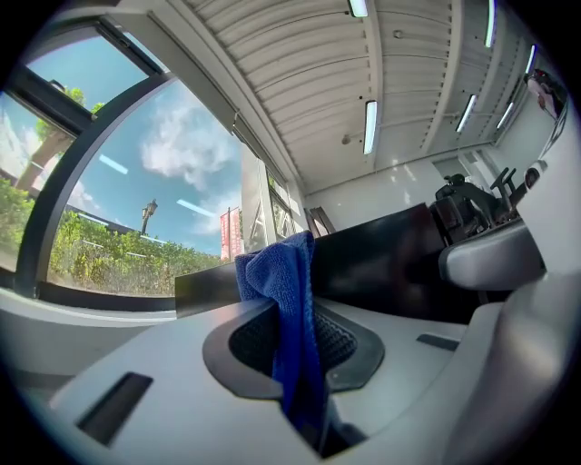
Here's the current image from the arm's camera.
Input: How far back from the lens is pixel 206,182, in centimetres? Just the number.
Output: 92.7
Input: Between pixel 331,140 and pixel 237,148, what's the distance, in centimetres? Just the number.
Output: 209.9
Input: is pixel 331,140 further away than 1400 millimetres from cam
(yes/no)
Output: Yes.
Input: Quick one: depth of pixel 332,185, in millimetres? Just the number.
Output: 3764
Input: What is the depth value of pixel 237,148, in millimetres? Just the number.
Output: 1449
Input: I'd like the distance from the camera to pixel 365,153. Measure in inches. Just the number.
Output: 100.1
